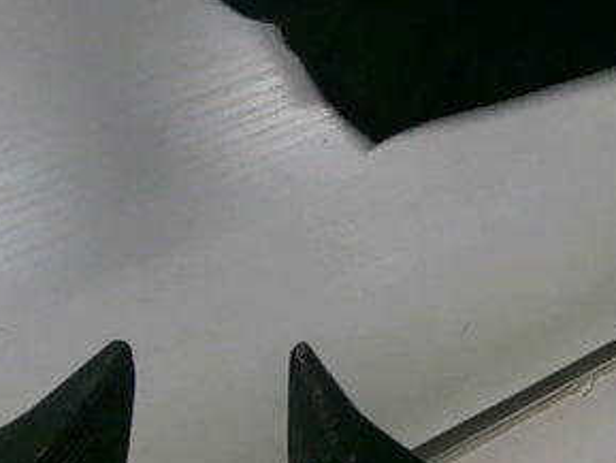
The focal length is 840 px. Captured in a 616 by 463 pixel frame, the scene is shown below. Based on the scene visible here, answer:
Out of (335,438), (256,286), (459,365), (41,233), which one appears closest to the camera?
(335,438)

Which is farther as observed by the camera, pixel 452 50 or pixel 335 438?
pixel 452 50

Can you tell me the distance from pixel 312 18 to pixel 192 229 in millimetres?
81

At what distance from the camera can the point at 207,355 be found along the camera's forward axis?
0.313 m

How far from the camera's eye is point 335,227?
1.037 feet

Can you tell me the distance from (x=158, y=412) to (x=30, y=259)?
84 mm

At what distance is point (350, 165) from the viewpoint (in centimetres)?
30.8

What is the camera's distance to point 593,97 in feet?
1.148

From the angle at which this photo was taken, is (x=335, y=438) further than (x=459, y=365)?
No

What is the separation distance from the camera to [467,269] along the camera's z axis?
1.173 ft

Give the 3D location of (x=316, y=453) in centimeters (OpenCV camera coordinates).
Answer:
(0.1, 2.6, 9.7)

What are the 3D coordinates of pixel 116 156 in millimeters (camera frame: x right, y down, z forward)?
(-61, -24, 263)

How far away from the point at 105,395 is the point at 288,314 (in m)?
0.207

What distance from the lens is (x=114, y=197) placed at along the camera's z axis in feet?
0.881

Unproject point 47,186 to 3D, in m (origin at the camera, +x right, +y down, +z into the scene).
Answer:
(-0.081, -0.014, 0.256)

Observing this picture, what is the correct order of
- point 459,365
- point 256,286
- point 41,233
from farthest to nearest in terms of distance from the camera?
point 459,365
point 256,286
point 41,233

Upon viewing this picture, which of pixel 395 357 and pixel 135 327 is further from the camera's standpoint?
pixel 395 357

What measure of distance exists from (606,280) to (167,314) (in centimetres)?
21.9

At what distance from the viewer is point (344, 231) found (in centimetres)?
31.9

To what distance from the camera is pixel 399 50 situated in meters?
0.295

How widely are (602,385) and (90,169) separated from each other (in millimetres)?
286

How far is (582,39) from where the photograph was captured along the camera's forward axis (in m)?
0.331

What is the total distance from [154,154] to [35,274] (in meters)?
0.055
